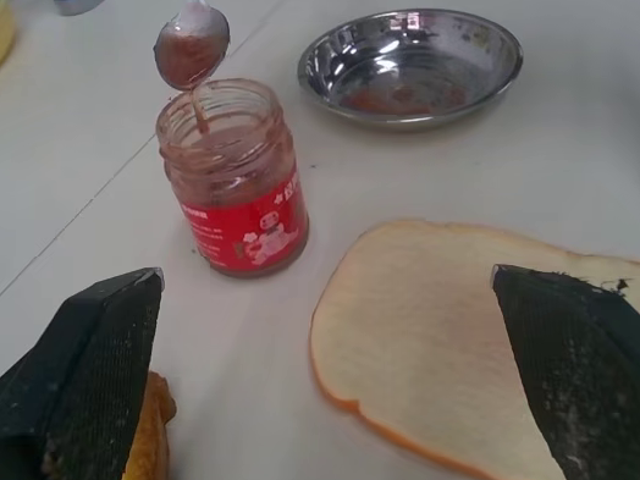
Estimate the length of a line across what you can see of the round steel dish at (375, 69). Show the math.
Physical size ≈ 13.9 cm
Edges: (298, 69), (519, 69)
Size in pixels = 519 − 298 = 221 px
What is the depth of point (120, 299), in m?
0.079
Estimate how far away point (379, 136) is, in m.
0.298
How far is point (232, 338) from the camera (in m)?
0.215
